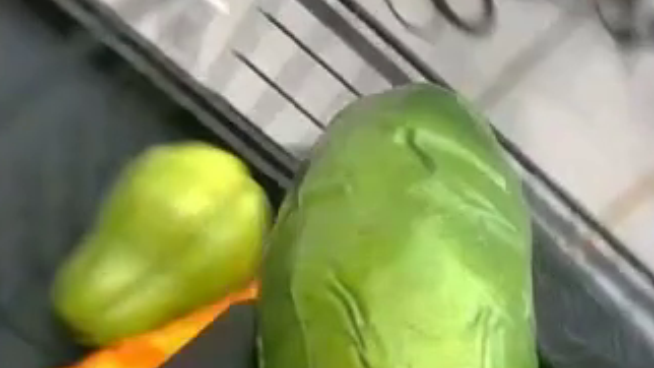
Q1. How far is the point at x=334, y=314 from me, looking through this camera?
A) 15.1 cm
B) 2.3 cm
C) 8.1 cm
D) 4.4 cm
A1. C

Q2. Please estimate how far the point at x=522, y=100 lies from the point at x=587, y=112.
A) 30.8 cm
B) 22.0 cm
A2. A

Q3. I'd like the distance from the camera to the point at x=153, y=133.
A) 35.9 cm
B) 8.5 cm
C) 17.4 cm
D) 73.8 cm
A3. A

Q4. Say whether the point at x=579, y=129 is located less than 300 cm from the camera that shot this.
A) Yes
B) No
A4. A

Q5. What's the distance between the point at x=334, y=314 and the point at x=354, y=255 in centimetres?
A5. 0.9 cm

